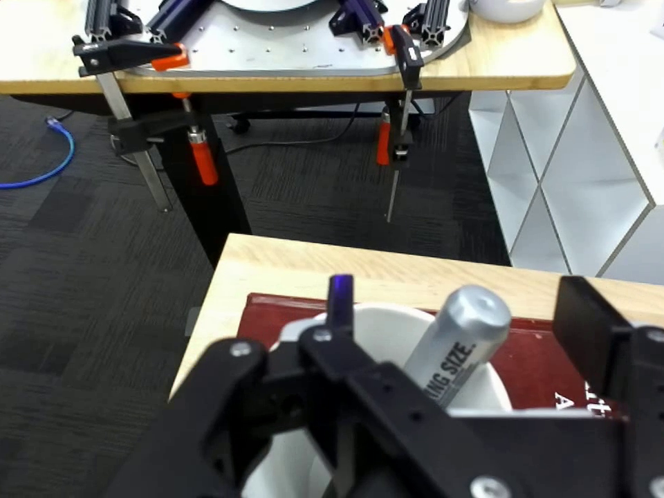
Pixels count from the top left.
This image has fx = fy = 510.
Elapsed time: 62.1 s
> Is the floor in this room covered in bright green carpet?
No, the floor is dark grey or black.
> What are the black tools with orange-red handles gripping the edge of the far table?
They are bar clamps.
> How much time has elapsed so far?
62.1 seconds
> Let me know the depth of the spot at column 475, row 187. In meters, please.
1.51 m.
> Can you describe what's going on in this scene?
A black gripper reaches over a light wooden surface, where a silvery cylinder with dark lettering leans in a white, rounded container on top of something dark red. Beyond it, another wooden tabletop holds a metal plate fastened with clamps, and a white shelving unit with diagonal dividers stands to the right.
